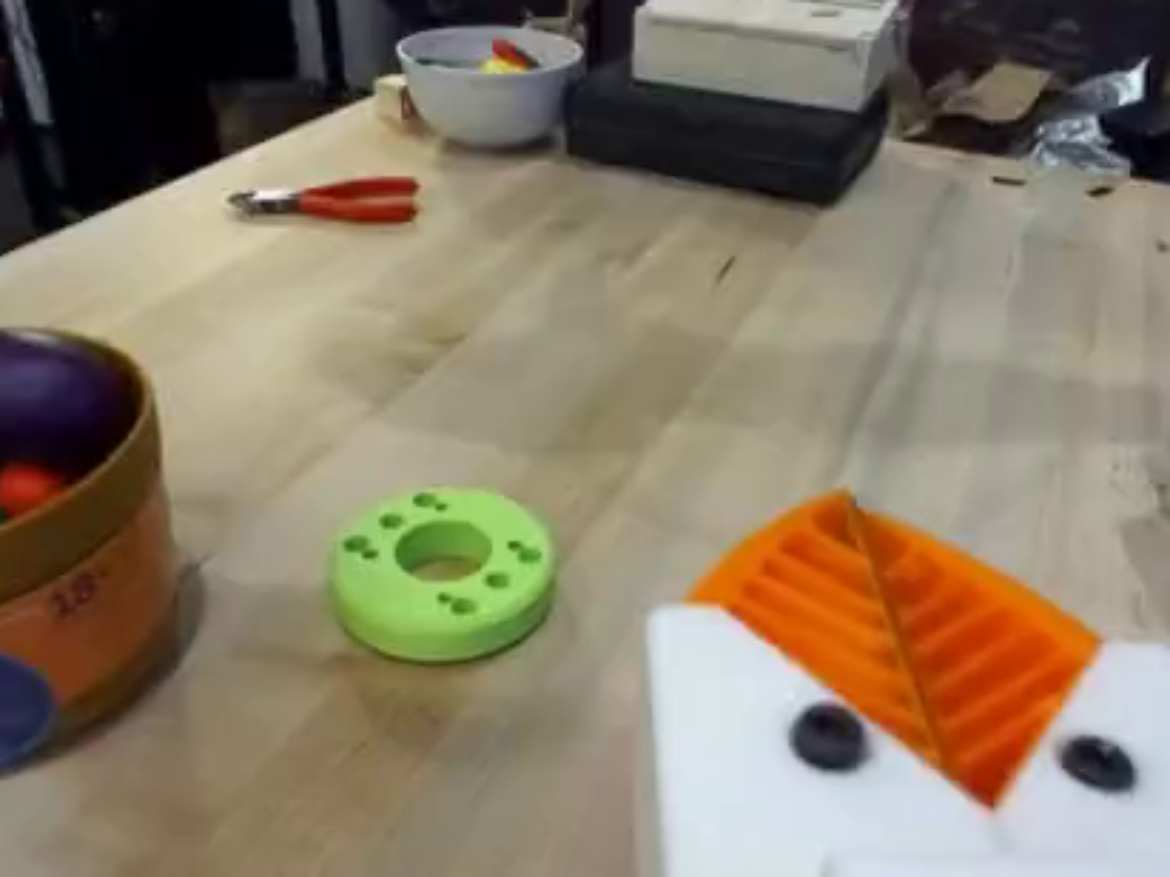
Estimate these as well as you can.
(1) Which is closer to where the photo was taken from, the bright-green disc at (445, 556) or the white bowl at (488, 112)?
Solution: bright-green disc
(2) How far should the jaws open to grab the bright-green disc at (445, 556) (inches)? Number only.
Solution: 3.3
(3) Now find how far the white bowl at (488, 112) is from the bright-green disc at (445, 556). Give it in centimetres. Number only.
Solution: 50.4
